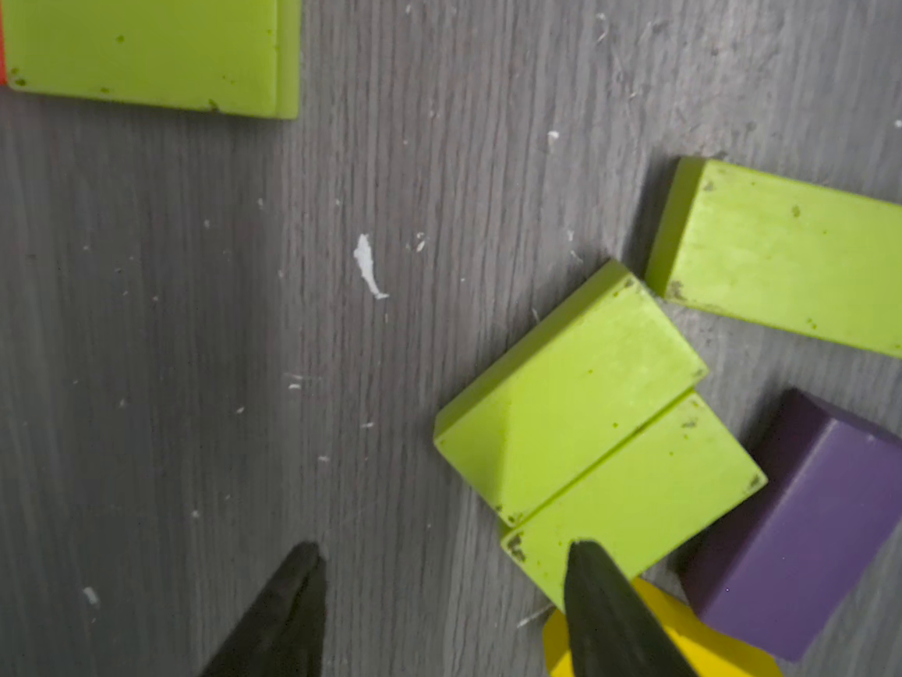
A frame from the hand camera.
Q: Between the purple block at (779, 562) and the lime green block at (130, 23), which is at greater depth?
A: the purple block
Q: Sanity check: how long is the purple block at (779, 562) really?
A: 0.061 m
